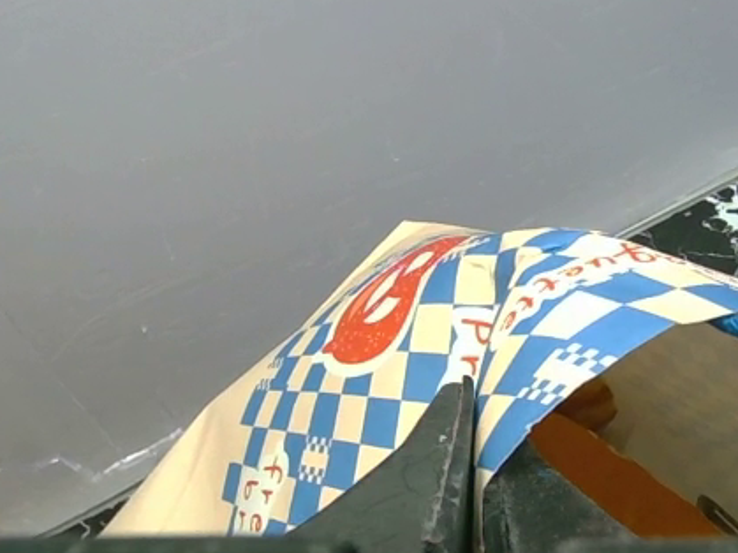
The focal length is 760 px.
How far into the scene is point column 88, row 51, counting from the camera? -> about 43.0 cm
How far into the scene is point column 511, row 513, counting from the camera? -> about 8.6 cm
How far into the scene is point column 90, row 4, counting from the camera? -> about 42.0 cm
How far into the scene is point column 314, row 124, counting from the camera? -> about 48.1 cm
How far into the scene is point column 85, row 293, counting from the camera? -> about 49.2 cm
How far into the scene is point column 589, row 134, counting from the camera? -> about 53.9 cm
